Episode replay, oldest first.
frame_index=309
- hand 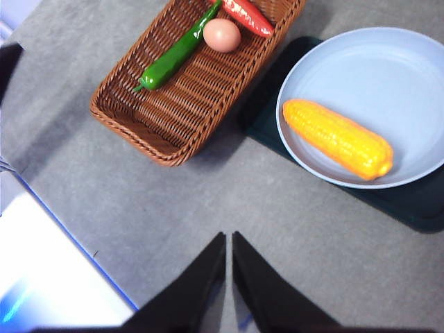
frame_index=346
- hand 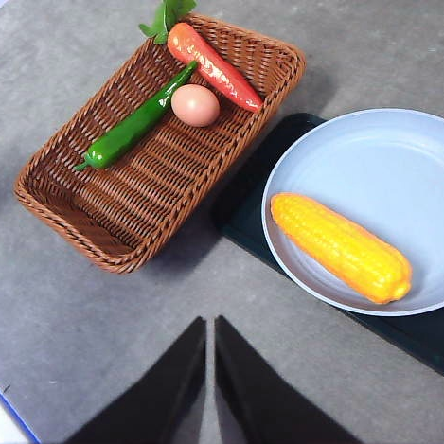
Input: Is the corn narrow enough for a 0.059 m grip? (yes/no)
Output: Yes
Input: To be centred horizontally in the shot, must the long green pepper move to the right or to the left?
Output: Right
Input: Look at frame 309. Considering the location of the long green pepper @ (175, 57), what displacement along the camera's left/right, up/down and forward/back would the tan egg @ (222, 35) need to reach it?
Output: Left by 0.069 m / down by 0.020 m / forward by 0.026 m
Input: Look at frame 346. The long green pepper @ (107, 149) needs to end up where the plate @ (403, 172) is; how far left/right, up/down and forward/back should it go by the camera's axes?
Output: Right by 0.290 m / down by 0.035 m / back by 0.072 m
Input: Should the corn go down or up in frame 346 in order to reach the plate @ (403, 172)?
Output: Up
